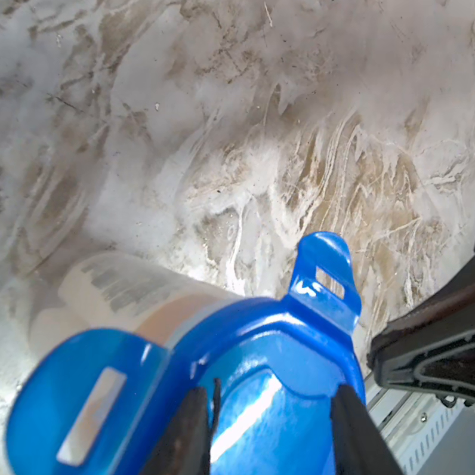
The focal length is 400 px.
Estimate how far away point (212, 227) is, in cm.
26.6
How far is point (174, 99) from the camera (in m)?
0.25
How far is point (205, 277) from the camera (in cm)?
26.3
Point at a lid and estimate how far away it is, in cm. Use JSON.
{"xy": [277, 351], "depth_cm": 10.7}
